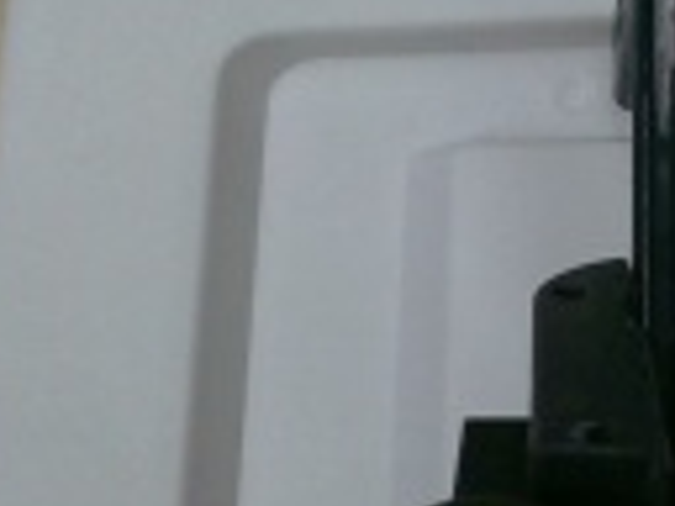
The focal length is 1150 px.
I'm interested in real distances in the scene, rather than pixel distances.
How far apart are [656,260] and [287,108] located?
0.100 m

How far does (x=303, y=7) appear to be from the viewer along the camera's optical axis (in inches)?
7.26

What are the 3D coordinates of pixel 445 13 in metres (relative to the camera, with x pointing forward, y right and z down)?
(0.176, 0.017, -0.037)

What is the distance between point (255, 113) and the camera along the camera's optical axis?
0.184m

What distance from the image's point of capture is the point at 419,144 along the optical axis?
174 millimetres

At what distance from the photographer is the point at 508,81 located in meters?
0.171

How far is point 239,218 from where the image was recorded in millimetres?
180

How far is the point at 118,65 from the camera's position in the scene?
0.192 m

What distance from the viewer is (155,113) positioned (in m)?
0.188

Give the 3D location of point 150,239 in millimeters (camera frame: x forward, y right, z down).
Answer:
(182, -27, -2)

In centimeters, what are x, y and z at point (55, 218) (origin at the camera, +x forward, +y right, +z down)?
(18.8, -4.2, -0.5)

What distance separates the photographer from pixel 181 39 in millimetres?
190

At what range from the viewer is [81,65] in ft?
0.639
